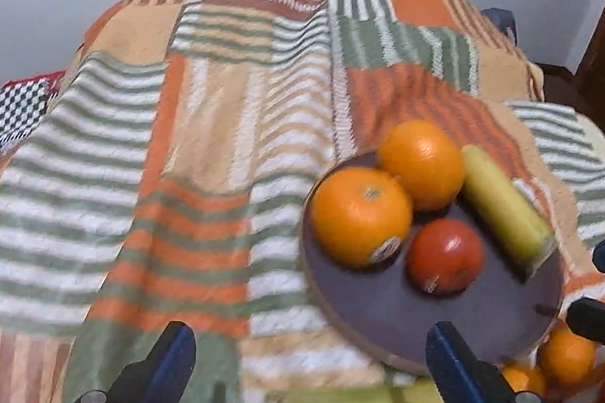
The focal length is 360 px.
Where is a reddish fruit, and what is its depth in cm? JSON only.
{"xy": [447, 256], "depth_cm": 19.8}
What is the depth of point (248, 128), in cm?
31.8
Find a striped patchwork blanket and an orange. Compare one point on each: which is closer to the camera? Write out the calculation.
Striped patchwork blanket: pixel (151, 200), depth ~ 23.3 cm
Orange: pixel (362, 213), depth ~ 20.6 cm
Depths: 20.6 < 23.3
Closer to the camera: orange
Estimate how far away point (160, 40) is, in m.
0.349
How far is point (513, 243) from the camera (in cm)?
22.2
